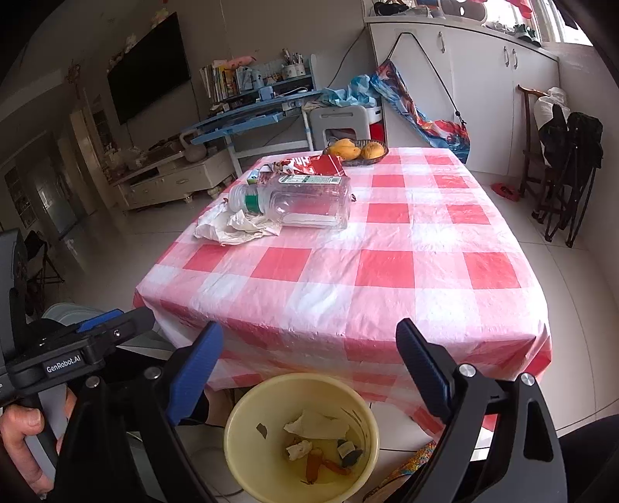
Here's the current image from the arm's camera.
Query: How much deeper does the spot at (202,69) sit in the image than the spot at (389,248)? In centimetres, please. Digits only.
Result: 85.4
Query: Which one is farther, camera-wise: the spot at (200,436) or the spot at (283,378)?
Result: spot at (200,436)
Query: Tell me: the spot at (298,105) or the spot at (433,228), which is nearer the camera?
Result: spot at (433,228)
Query: What depth does the camera see the spot at (301,376) at? In centimetres, please. Digits only.
Result: 32.3
Query: Can you estimate how far the spot at (433,228) is from the spot at (298,105)? In centimetres, please. Digits only.
Result: 115.0
Query: How much is the distance from the spot at (389,248) to the spot at (283,378)? In centimetres, please. Digits only.
Result: 24.1
